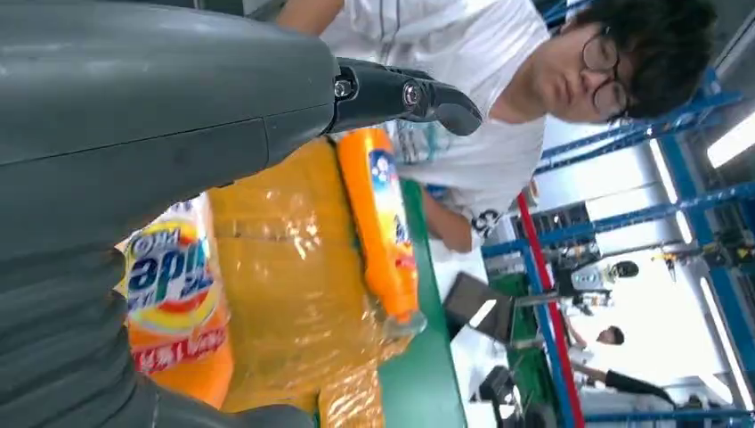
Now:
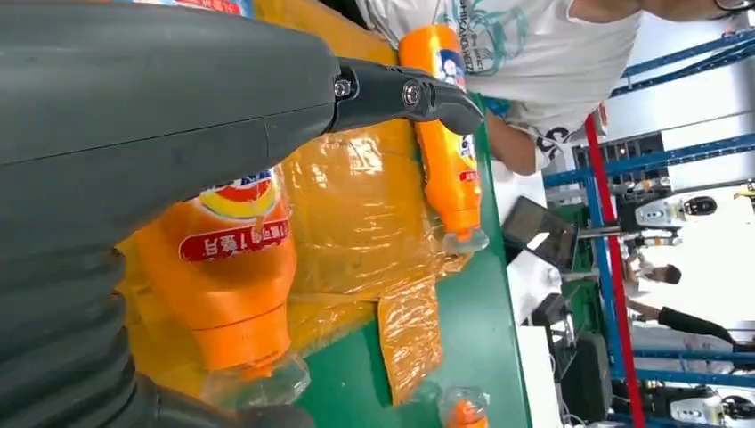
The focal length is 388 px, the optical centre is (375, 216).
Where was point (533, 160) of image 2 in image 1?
[470, 240]
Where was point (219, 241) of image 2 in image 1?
[155, 355]
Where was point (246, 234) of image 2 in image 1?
[183, 344]
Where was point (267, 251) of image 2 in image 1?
[203, 360]
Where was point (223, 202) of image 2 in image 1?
[160, 318]
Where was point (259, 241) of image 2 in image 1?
[196, 350]
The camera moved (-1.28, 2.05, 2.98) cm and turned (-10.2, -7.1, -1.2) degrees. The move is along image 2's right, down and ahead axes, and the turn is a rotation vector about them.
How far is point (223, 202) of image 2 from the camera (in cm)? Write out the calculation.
Same point in image 1: (160, 318)
Lens distortion: small
Without the rotation = (160, 318) rotated by (10.2, 7.1, 1.2) degrees = (223, 239)
Parallax in y = 239 - 202 = 37 px
Pixels from centre = 239 - 216 = 23 px
Depth = (focal length × move down - pixels from centre × move ahead) / parallax = (388 × 2.05 - 23 × 2.98) / 37 = (795.4 - 68.54) / 37 = 726.86 / 37 = 19.6 cm
